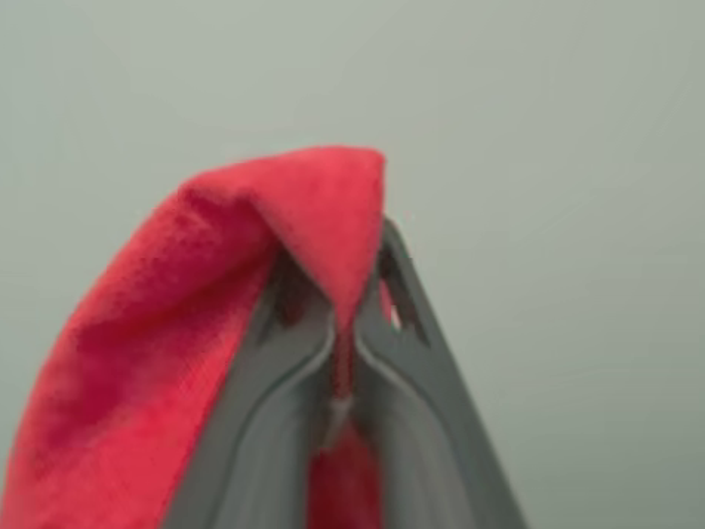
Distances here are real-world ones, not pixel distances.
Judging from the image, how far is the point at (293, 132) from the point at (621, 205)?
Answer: About 250 mm
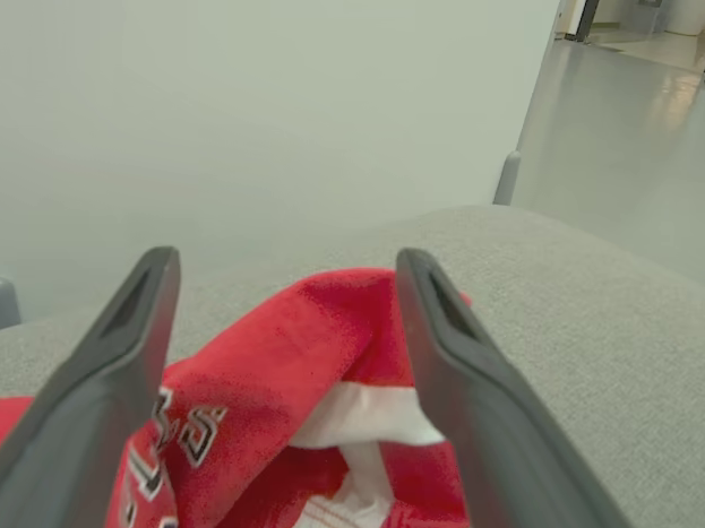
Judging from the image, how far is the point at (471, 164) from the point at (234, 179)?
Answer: About 504 mm
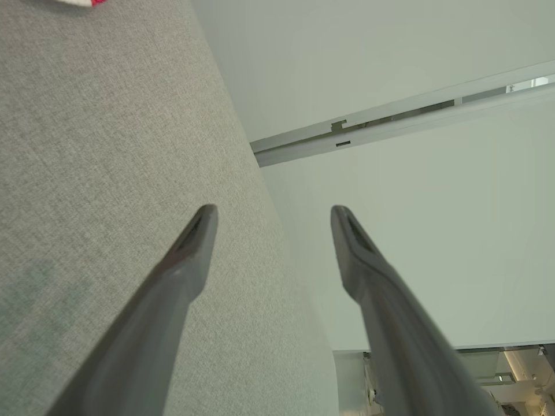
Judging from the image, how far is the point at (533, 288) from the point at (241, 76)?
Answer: About 1040 mm
